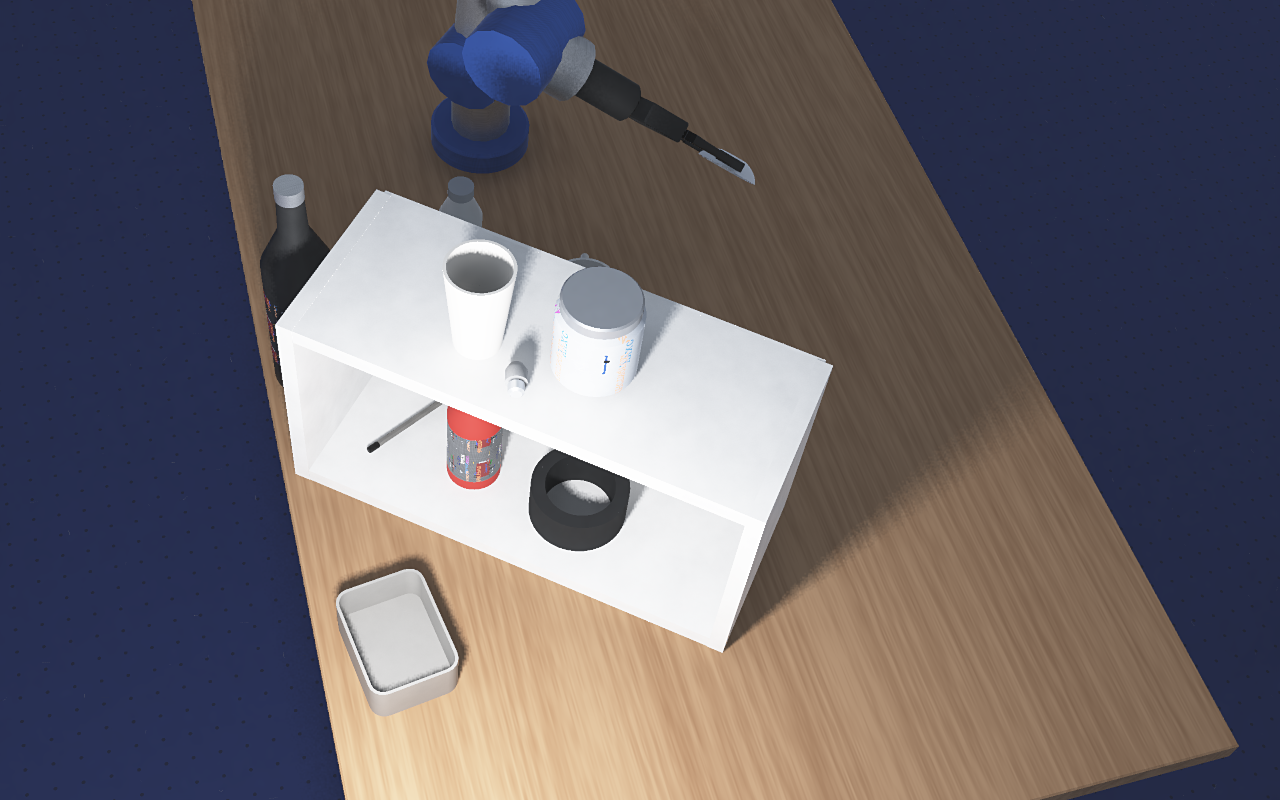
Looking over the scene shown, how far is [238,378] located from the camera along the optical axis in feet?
9.04

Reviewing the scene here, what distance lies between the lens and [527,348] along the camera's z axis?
1457 mm

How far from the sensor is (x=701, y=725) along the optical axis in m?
1.52

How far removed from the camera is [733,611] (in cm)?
150.5

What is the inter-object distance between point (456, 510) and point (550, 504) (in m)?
0.11

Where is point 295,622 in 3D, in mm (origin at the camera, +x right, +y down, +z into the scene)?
(-567, 366, 2479)

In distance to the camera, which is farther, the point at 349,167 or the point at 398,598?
the point at 349,167

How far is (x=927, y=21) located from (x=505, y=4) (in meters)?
2.18

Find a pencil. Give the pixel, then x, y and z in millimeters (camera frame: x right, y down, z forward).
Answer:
(403,427), at (-262, 30, 1670)

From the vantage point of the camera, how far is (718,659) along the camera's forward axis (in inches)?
61.85

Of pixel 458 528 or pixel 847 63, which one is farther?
pixel 847 63

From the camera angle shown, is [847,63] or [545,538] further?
[847,63]

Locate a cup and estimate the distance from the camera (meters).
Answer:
(479, 310), 1.371 meters

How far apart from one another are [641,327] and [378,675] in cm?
45.4

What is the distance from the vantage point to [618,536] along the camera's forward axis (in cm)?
162.6

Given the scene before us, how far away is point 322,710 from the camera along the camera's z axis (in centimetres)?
239.4

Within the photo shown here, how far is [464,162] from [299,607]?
927mm

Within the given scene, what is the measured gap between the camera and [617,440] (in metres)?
1.41

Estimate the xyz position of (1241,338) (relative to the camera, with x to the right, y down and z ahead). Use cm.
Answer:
(123.0, -12.6, 308.2)
